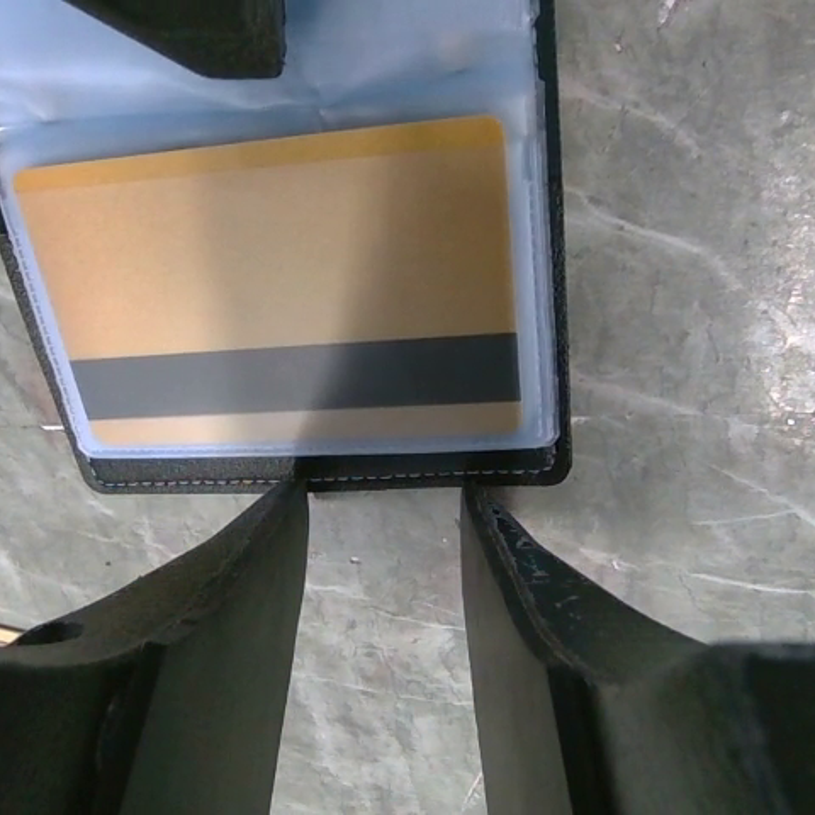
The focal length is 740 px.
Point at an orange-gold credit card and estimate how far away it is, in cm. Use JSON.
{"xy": [277, 272], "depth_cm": 12.7}
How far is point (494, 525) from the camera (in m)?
0.12
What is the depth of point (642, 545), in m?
0.15
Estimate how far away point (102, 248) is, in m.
0.13
